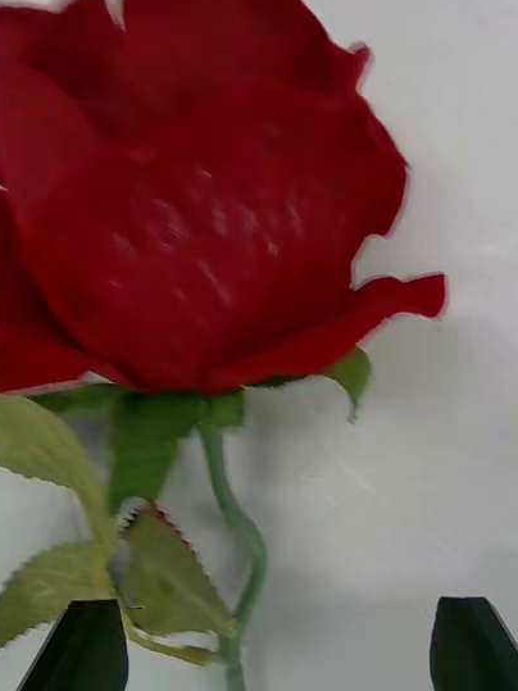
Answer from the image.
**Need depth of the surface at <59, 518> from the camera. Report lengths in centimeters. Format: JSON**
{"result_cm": 13.9}

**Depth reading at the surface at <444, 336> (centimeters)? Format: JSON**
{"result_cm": 12.4}

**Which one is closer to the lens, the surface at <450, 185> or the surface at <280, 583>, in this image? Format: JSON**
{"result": "surface at <450, 185>"}

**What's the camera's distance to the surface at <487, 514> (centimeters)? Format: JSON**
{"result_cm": 13.2}

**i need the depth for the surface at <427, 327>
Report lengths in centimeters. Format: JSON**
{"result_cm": 12.4}

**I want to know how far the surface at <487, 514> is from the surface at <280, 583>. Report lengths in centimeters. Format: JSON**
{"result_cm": 6.0}

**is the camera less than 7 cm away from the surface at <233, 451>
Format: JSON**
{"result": false}

